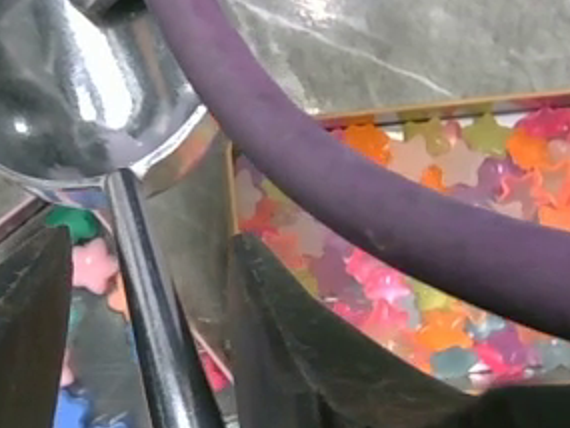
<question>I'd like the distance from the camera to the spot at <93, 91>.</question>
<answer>about 0.177 metres</answer>
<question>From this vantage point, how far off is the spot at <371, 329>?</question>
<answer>about 0.353 metres</answer>
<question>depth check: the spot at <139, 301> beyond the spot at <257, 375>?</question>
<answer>yes</answer>
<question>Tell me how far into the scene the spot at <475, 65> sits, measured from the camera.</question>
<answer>about 0.377 metres</answer>
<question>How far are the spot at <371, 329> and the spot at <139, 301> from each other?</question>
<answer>about 0.238 metres</answer>
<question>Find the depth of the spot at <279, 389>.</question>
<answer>about 0.080 metres</answer>
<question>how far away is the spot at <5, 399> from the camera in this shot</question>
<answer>about 0.092 metres</answer>
